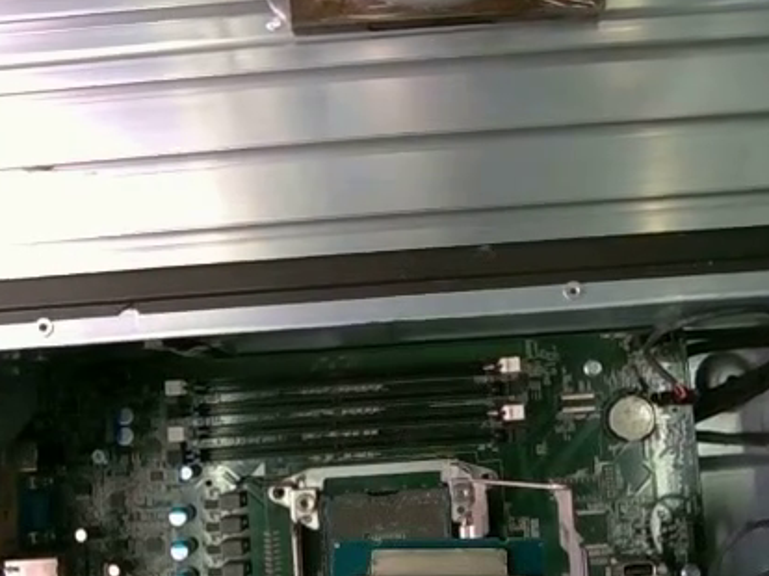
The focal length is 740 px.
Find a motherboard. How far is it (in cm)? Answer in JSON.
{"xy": [195, 489], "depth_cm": 33.3}
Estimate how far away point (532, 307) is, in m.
0.19
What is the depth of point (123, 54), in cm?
37.7
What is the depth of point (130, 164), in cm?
37.2
